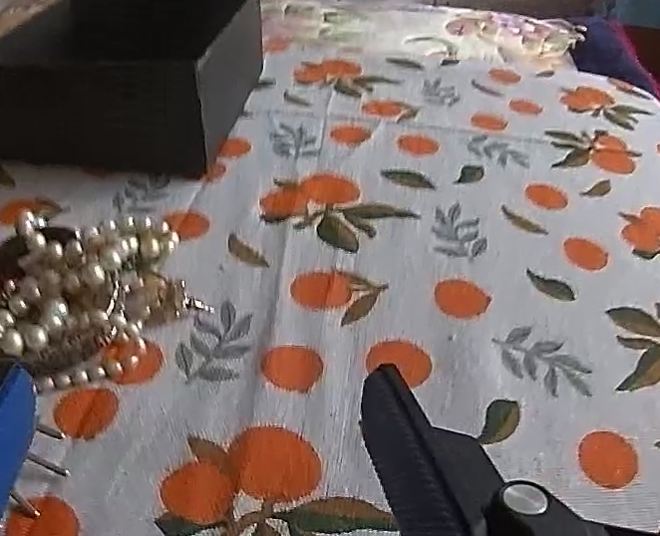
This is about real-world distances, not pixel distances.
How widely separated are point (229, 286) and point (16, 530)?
0.380 ft

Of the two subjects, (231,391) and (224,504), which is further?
(231,391)

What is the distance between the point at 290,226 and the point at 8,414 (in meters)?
0.169

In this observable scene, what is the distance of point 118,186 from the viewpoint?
27.0 cm

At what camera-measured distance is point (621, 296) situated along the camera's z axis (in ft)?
0.749

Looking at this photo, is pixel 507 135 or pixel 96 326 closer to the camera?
pixel 96 326

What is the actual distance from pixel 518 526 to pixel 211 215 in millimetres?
205

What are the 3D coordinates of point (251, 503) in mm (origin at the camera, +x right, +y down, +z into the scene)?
(-19, 64, 158)

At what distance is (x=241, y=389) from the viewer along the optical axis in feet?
0.619

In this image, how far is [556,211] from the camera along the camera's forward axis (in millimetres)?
270

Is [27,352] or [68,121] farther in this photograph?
[68,121]

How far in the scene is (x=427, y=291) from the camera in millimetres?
228

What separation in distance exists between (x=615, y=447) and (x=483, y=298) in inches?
3.01

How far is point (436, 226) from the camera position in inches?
10.15

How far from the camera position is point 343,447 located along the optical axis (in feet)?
0.572

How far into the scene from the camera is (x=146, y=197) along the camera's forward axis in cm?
26.5

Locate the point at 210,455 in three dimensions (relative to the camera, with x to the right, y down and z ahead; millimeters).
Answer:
(-33, 55, 169)

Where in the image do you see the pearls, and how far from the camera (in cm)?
[72, 287], 19.0 cm

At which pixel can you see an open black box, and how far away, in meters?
(123, 77), 0.245 meters
